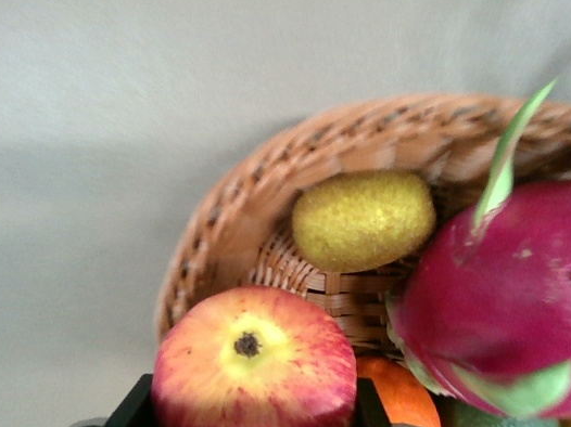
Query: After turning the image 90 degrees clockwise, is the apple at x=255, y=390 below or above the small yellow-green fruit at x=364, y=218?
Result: above
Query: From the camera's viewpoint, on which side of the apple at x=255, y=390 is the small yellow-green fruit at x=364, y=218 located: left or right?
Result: right
